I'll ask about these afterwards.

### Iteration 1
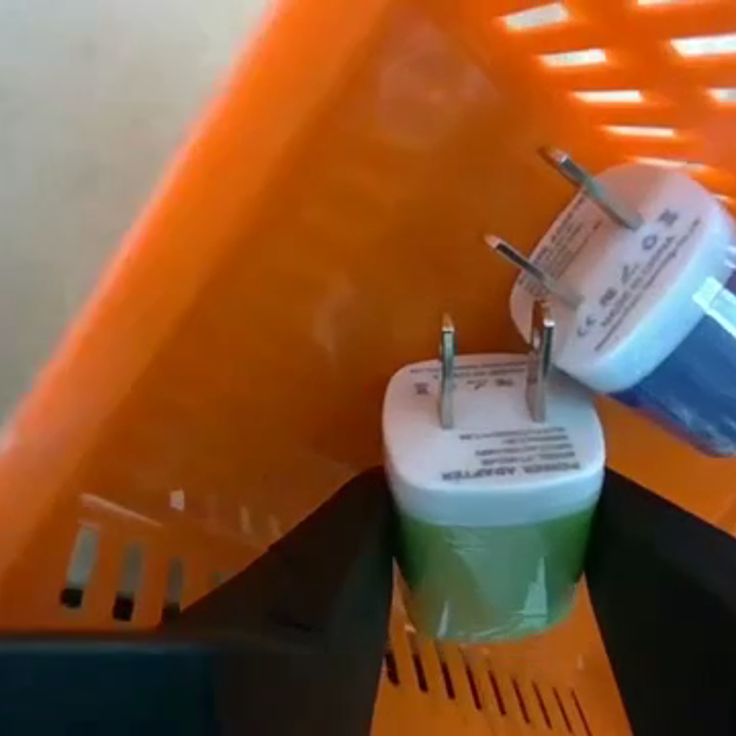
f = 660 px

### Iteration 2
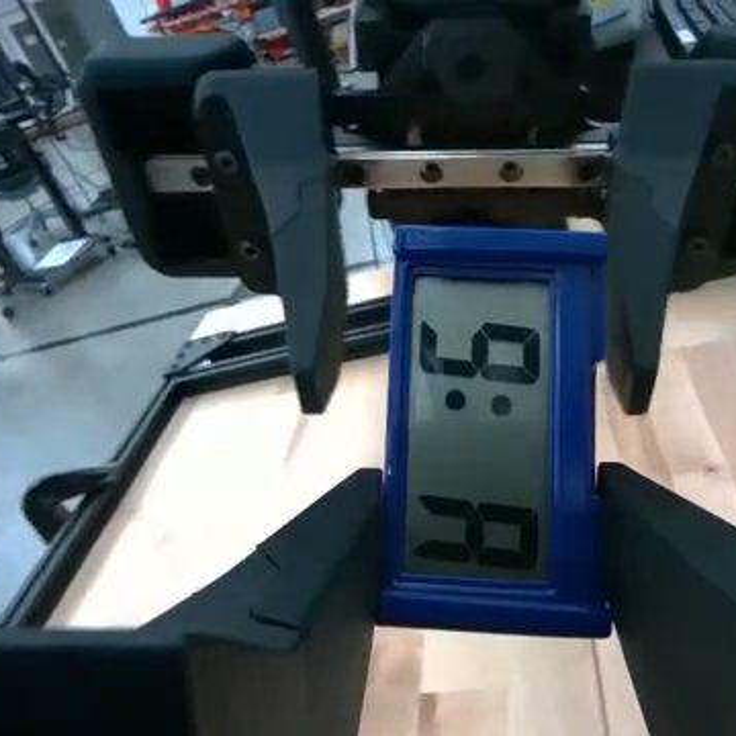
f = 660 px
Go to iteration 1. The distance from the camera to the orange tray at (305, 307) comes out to ten centimetres.
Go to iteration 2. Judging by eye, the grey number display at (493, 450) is ten centimetres from the camera.
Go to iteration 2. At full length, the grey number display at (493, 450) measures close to four centimetres.
